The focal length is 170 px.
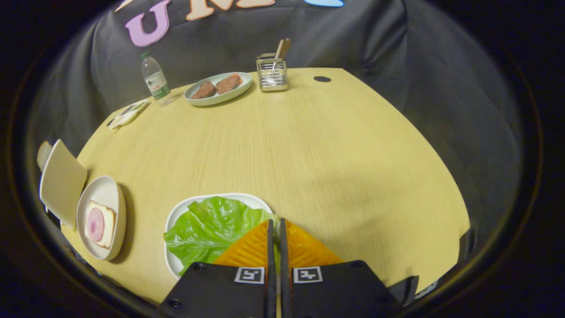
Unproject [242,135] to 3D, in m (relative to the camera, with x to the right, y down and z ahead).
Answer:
(-0.077, -0.052, 0.319)

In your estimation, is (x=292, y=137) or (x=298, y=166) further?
(x=292, y=137)

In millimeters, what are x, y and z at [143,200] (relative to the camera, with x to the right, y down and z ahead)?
(-236, 81, 204)

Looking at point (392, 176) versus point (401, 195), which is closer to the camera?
point (401, 195)

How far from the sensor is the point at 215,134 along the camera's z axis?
1.069 ft

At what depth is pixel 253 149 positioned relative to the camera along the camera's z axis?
0.29 m

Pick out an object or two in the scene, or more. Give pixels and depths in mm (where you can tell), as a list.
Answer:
- leafy greens (211,228): 163 mm
- bench (306,146): 290 mm
- bread (100,224)

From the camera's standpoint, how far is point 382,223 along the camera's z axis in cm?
17.9

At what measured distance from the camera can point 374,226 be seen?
17.8cm

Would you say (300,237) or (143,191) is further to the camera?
(143,191)

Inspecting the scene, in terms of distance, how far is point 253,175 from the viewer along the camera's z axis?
0.25 m

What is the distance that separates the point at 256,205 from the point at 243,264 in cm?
11.8

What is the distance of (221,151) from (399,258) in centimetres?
34.1

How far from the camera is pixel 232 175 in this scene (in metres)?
0.25

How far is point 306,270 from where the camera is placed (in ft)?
0.21

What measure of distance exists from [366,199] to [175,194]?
0.935 ft

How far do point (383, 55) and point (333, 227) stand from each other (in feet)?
3.03

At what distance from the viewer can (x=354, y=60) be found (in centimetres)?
62.8
